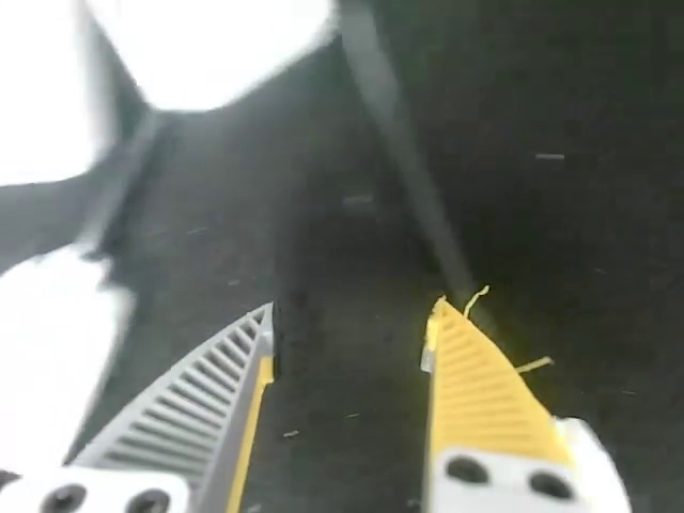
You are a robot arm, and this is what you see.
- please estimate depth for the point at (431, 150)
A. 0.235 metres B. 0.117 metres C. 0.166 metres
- B
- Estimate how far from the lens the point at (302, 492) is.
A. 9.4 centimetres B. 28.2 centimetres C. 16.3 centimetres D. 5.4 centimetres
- C
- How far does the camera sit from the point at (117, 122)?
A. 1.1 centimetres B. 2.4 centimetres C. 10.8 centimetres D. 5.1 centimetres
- C
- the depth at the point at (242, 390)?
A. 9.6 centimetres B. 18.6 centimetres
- A
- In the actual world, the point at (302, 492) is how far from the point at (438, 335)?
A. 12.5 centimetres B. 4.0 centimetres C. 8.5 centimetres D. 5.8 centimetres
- C
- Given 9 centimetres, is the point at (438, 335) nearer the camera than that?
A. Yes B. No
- B
